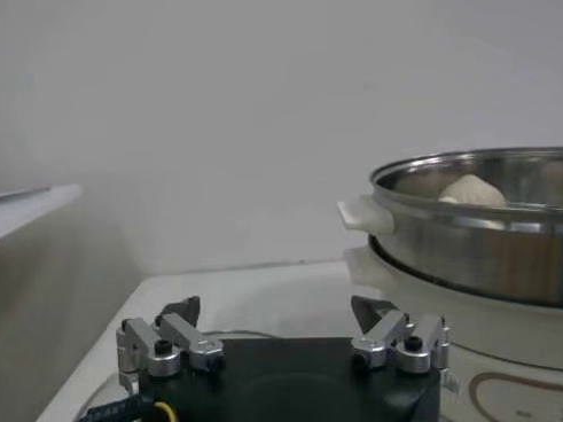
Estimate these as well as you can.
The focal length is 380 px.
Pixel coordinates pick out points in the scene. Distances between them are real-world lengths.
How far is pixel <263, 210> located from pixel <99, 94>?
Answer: Roughly 0.367 m.
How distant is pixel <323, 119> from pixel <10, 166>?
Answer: Roughly 0.603 m in a straight line.
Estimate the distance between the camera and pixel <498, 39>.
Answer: 0.658 m or so.
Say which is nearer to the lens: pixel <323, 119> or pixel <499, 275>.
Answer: It's pixel <499, 275>.
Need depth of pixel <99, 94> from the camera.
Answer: Roughly 0.660 m from the viewpoint.
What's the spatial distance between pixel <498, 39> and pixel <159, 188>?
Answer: Looks like 0.650 m.
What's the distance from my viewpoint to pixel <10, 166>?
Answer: 0.689 m or so.
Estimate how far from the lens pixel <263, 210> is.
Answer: Maybe 0.730 m.
